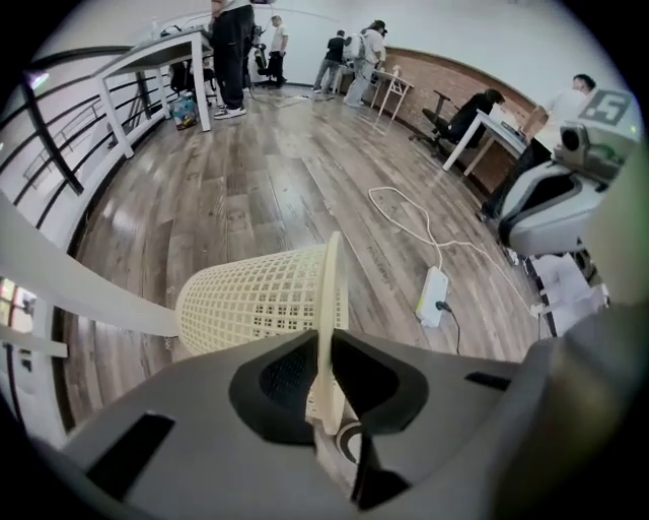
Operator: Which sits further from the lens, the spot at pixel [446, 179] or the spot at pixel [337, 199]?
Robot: spot at pixel [446, 179]
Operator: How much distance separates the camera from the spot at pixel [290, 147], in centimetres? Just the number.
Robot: 75.9
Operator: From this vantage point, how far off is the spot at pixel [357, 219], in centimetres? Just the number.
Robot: 58.2
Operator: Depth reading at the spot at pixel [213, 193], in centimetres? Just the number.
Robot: 49.4
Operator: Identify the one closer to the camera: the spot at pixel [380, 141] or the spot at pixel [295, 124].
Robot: spot at pixel [295, 124]
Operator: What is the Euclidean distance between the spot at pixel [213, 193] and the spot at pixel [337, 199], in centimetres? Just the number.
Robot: 50.1
